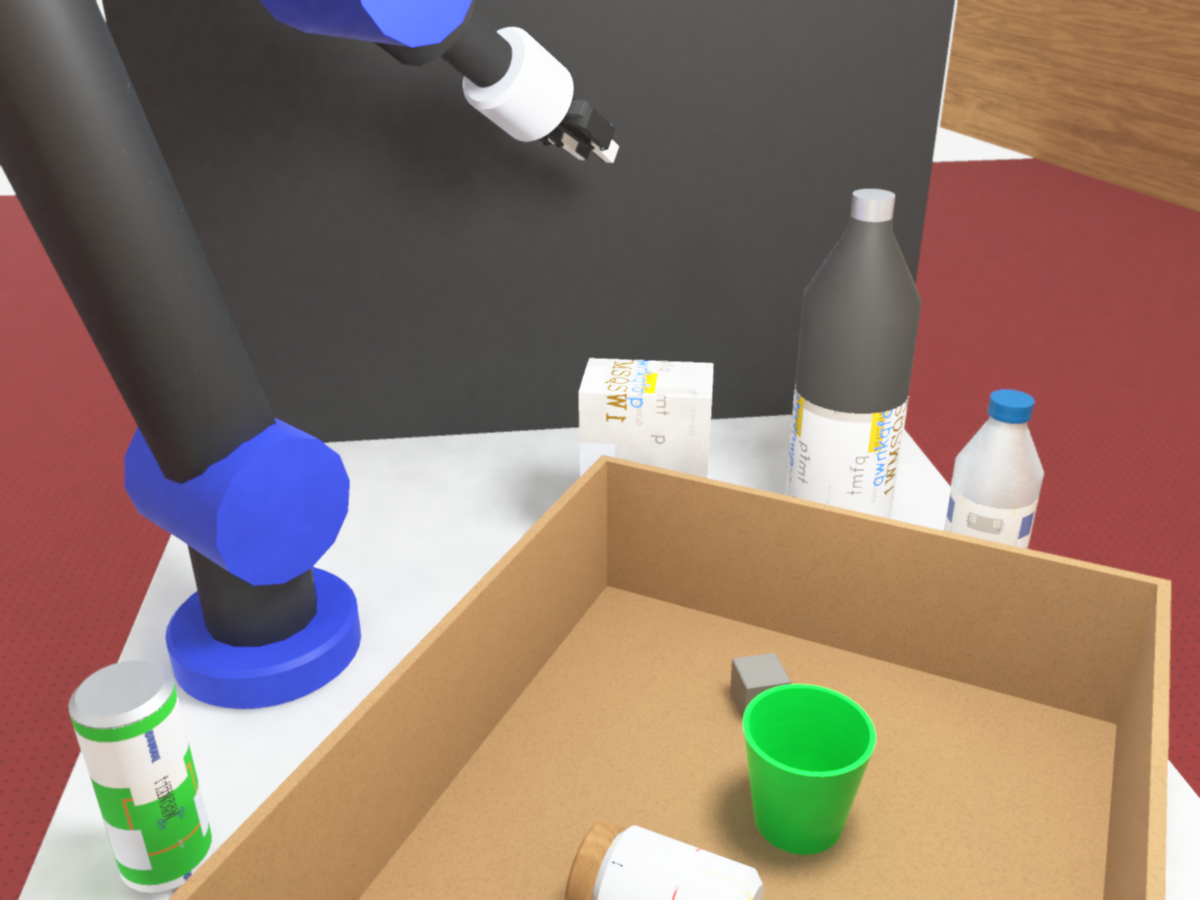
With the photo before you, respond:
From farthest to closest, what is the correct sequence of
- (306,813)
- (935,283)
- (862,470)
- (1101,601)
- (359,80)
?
(935,283) → (359,80) → (862,470) → (1101,601) → (306,813)

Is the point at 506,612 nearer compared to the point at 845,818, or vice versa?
the point at 845,818

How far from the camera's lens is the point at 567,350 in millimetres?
1098

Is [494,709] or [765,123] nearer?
[494,709]

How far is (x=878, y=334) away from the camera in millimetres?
790

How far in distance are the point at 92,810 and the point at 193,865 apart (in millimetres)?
101

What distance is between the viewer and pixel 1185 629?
195.5cm

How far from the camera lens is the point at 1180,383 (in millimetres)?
2871

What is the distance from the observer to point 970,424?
2670 millimetres

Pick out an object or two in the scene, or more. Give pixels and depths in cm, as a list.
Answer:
- can (142, 774): 58.2 cm
- block (755, 678): 73.7 cm

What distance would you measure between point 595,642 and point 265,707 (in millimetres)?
242

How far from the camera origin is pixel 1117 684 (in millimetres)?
728

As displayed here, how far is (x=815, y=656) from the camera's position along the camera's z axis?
2.645 ft

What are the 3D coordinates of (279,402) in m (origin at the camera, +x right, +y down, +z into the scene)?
(-0.322, -0.048, 1.088)

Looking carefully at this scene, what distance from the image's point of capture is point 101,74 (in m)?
0.561

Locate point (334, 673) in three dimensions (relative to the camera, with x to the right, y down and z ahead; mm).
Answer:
(-192, 162, 784)

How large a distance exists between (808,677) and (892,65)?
0.576 m

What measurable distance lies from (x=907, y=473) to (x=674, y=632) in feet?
1.139
